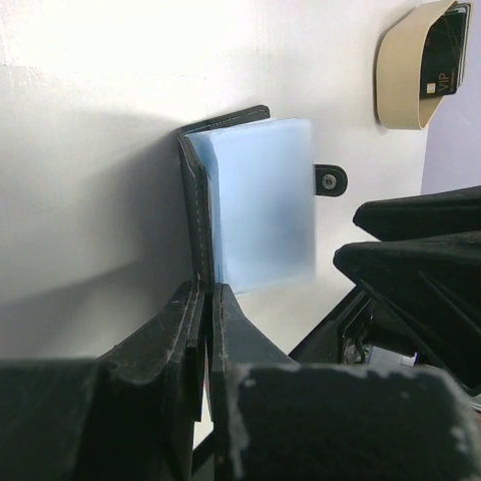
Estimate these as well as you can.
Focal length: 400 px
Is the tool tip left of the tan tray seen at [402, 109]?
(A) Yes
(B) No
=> (A) Yes
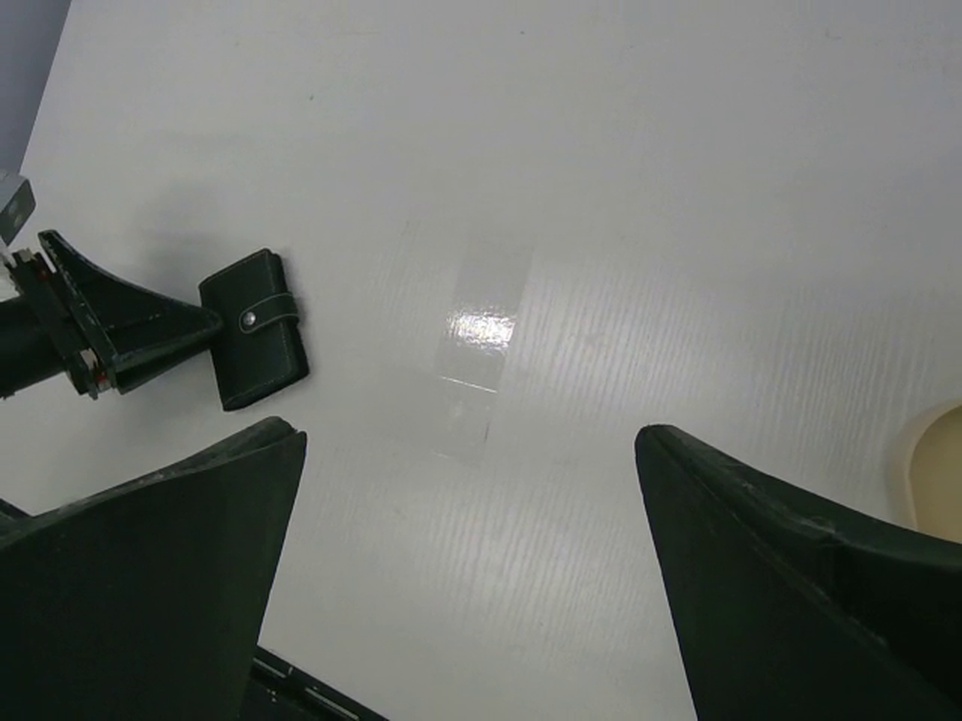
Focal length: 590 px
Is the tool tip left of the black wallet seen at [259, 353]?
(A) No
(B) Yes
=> (A) No
